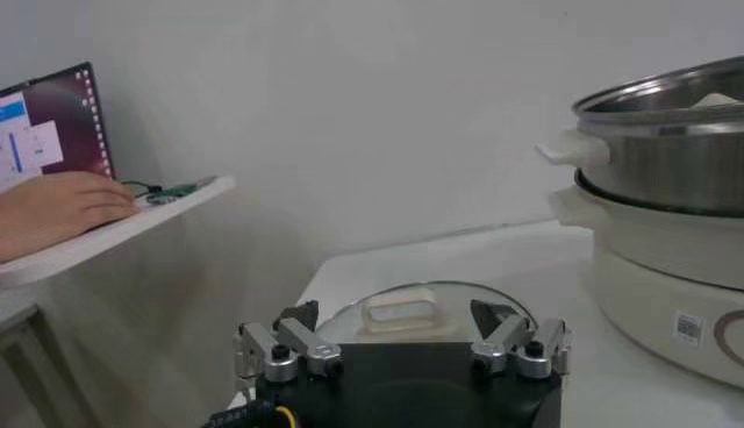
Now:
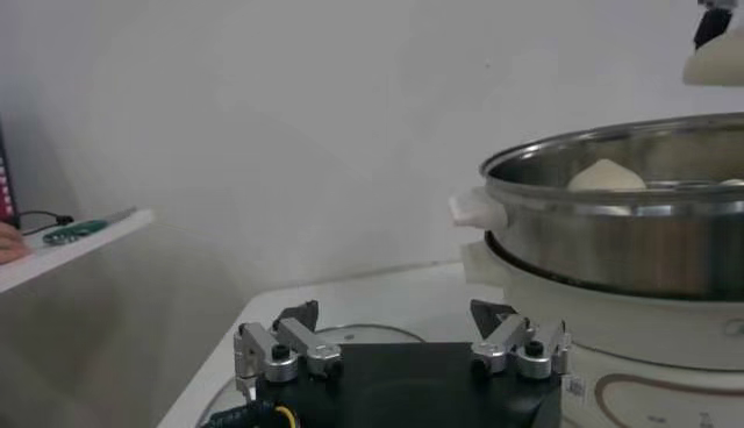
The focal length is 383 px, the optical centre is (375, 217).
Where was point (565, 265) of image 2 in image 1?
[682, 194]
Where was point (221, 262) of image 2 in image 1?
[294, 227]
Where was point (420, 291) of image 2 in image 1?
[494, 251]
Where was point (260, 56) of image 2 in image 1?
[331, 20]
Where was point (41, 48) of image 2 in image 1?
[132, 29]
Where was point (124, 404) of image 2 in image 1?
[209, 360]
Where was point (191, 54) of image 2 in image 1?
[264, 23]
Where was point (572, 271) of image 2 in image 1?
[691, 199]
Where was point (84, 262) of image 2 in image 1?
[172, 228]
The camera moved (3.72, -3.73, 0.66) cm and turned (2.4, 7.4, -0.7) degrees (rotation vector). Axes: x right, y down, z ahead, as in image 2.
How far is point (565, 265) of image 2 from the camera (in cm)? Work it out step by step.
In image 1: (682, 194)
Lens distortion: small
With the camera's turn undone = (682, 194) rotated by (-2.4, -7.4, 0.7) degrees = (608, 215)
Parallax in y = 215 - 265 = -50 px
Pixels from centre = 215 - 217 = -2 px
Depth = (focal length * move down - pixels from centre * move ahead) / parallax = (383 * (-3.73) - (-2) * 0.66) / (-50) = (-1428.59 - (-1.32)) / (-50) = -1427.27 / (-50) = 28.5 cm
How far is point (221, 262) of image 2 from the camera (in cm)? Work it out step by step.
In image 1: (294, 227)
Lens distortion: small
With the camera's turn undone = (294, 227) rotated by (-2.4, -7.4, 0.7) degrees = (240, 242)
Parallax in y = 242 - 262 = -20 px
Pixels from centre = 242 - 217 = 25 px
Depth = (focal length * move down - pixels from centre * move ahead) / parallax = (383 * (-3.73) - 25 * 0.66) / (-20) = (-1428.59 - 16.5) / (-20) = -1445.09 / (-20) = 72.3 cm
